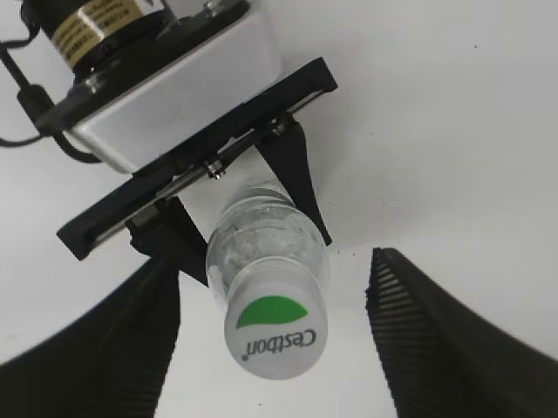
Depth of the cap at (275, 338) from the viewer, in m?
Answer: 0.131 metres
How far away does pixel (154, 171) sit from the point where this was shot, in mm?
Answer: 201 millimetres
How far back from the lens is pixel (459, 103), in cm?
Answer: 30.6 centimetres
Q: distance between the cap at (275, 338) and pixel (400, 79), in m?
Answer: 0.229 metres
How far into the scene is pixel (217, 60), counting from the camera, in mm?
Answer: 137 millimetres
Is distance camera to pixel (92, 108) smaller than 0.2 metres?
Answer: yes
